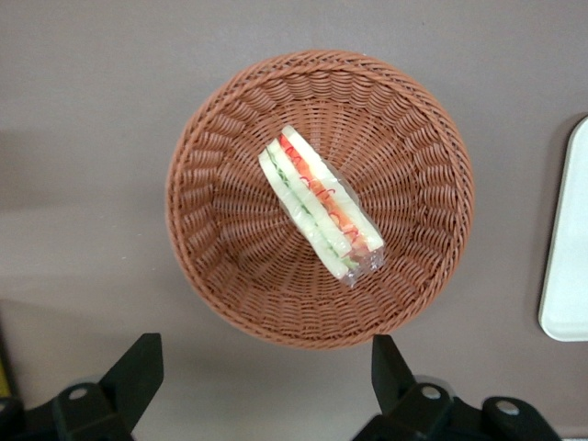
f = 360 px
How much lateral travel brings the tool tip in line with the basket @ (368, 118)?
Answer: Right by 86 millimeters
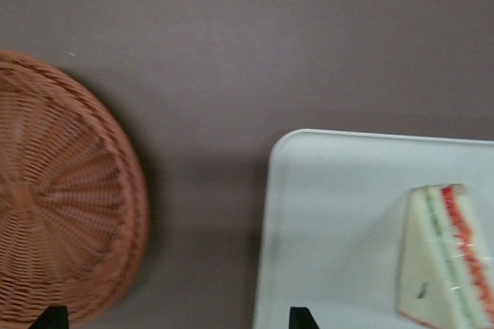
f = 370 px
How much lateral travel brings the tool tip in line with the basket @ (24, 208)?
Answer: Left by 194 millimeters
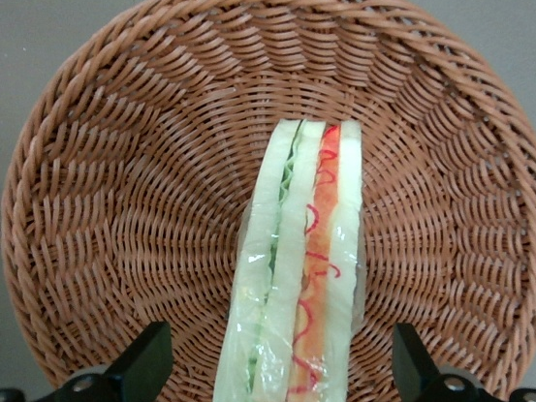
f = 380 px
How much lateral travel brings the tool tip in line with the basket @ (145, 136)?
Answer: Left by 89 millimeters
